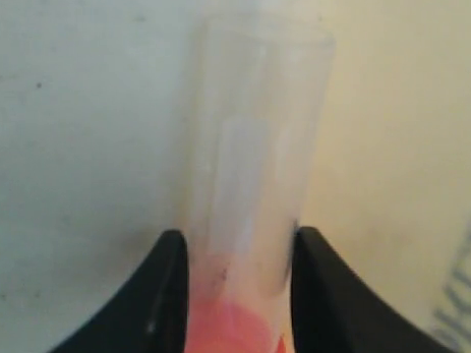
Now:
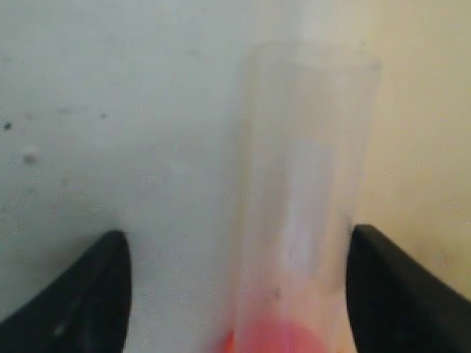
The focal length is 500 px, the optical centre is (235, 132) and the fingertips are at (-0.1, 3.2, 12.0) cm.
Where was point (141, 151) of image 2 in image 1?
[84, 125]
